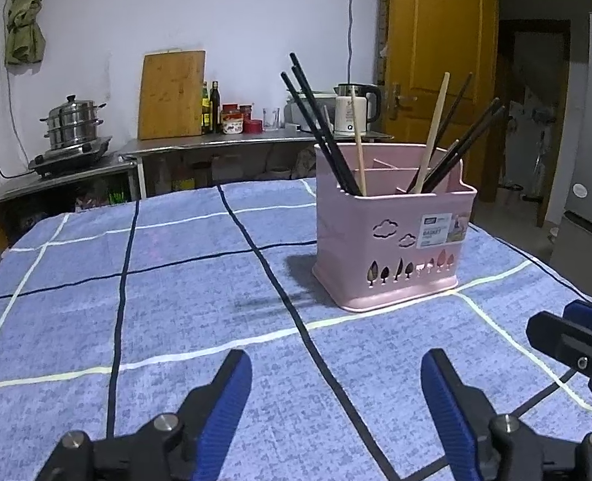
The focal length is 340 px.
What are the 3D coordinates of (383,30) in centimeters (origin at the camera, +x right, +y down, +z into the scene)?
(47.8, -126.8, 169.6)

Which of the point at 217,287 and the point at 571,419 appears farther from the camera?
the point at 217,287

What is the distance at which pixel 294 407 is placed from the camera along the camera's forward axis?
0.670 feet

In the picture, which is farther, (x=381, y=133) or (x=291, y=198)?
(x=381, y=133)

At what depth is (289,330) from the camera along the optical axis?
0.28 metres

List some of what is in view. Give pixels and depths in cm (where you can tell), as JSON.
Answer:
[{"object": "pink utensil basket", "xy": [389, 242], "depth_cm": 28.9}, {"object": "kettle", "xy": [356, 110]}, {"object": "cutting board", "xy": [172, 93], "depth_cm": 145.5}, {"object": "steel steamer pot", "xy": [72, 129], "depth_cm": 111.8}, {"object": "blue checked tablecloth", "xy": [174, 308], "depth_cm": 30.5}, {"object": "wooden door", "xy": [436, 55], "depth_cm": 148.6}]

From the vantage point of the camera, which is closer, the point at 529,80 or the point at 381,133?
the point at 381,133

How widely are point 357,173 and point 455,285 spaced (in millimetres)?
164

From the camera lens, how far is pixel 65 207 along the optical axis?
1.19 metres

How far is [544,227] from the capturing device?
2.52m

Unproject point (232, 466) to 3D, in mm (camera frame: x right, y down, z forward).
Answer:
(-41, 130, 163)

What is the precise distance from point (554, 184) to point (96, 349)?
3.33m

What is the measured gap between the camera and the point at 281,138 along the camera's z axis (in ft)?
4.49

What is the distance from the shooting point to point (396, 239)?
0.29 meters

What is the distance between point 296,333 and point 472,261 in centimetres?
25.5

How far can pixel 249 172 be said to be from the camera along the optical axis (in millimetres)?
1705

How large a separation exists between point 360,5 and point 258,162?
1105 millimetres

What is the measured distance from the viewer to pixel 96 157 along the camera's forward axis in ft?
3.72
